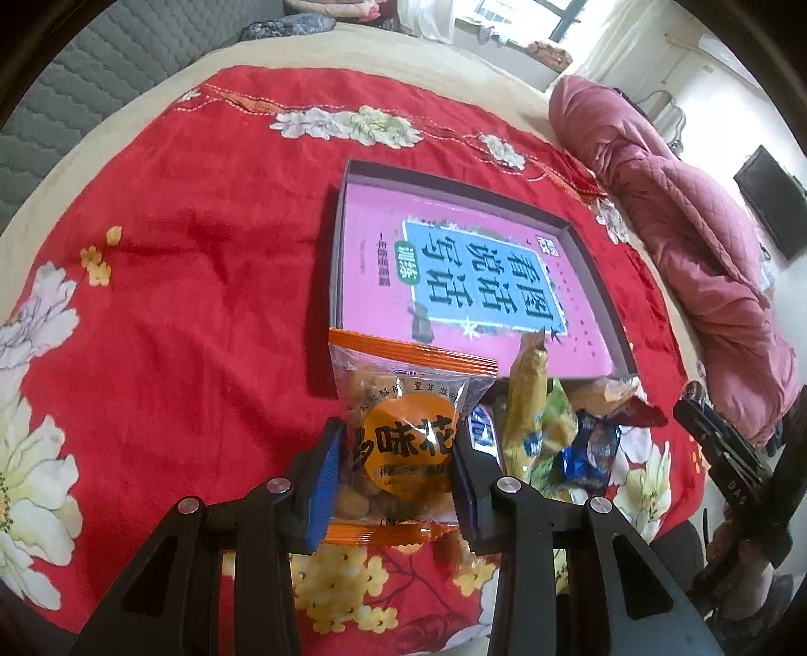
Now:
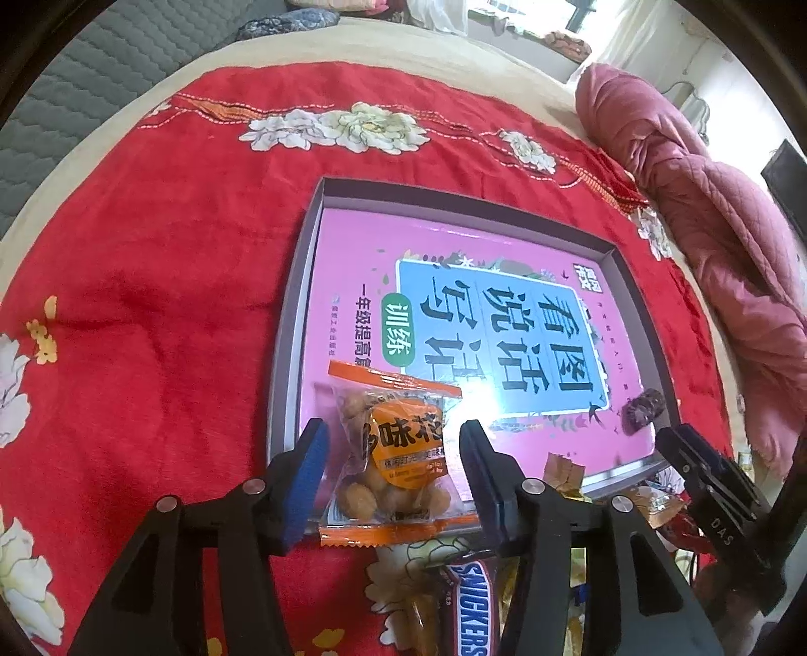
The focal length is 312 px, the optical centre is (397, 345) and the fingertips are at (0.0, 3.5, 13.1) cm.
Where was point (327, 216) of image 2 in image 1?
[350, 188]
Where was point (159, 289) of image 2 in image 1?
[228, 223]
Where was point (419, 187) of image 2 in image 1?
[418, 171]
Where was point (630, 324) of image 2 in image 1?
[583, 281]
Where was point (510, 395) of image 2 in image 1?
[488, 312]
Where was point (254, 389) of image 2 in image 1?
[308, 292]
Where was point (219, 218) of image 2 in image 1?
[270, 181]
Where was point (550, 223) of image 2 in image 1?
[518, 203]
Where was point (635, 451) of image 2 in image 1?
[593, 368]
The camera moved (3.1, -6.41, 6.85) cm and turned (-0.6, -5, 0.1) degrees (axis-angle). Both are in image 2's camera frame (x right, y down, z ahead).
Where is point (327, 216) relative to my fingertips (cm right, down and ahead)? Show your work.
Same point in image 1: (350, 188)
Lens distortion: noticeable, but triangulation still works here
Corrected for the turn = (350, 188) rotated by (0.6, 5, -0.1) degrees = (377, 185)
Disparity in x = 377 - 327 = 50 px
Pixels from centre = 377 - 397 = -20 px
Depth = (focal length * move right - pixels from centre * move ahead) / disparity = (312 * 3.1 - (-20) * 6.85) / 50 = (967.2 - (-137)) / 50 = 1104.2 / 50 = 22.1 cm
Right of the camera: about -5.3 cm
Down from the camera: about -9.9 cm
Offset = (right, down, depth) - fingertips = (-5.3, -9.9, 22.1) - (0.0, 3.5, 13.1) = (-5.3, -13.4, 9.0) cm
Between the fingers? no
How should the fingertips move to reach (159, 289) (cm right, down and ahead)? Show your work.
Same point in image 1: (228, 223)
Lens distortion: too large to triangulate
Estimated depth: about 15.2 cm
Right of the camera: about -15.0 cm
Down from the camera: about -3.5 cm
Offset = (right, down, depth) - fingertips = (-15.0, -3.5, 15.2) - (0.0, 3.5, 13.1) = (-15.0, -7.0, 2.1) cm
Between the fingers? no
